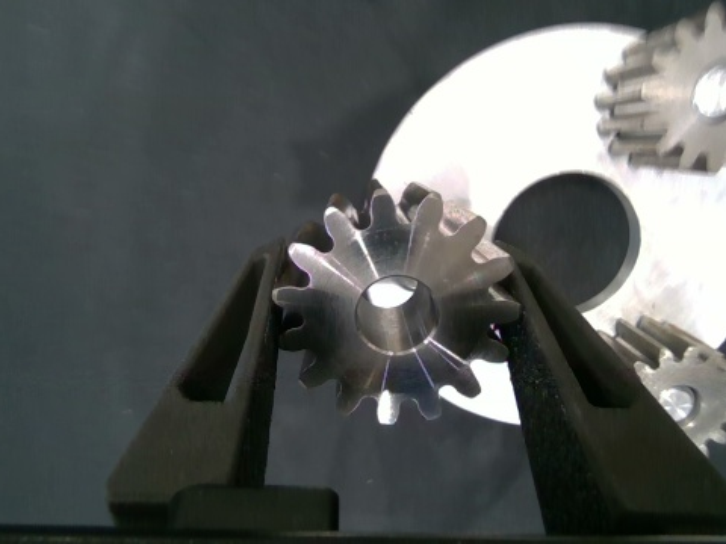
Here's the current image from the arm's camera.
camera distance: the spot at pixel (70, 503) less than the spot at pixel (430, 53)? No
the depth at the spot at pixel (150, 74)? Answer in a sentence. Measured from the camera, the spot at pixel (150, 74) is 158 millimeters away.
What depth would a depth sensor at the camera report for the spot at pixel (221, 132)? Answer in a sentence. The distance between the camera and the spot at pixel (221, 132) comes out to 163 millimeters.
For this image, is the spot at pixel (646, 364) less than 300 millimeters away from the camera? Yes
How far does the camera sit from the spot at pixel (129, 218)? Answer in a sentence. From where the picture was taken, the spot at pixel (129, 218) is about 169 millimeters away.
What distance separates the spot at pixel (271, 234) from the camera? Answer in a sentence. From the viewpoint of this photo, the spot at pixel (271, 234) is 172 millimeters away.
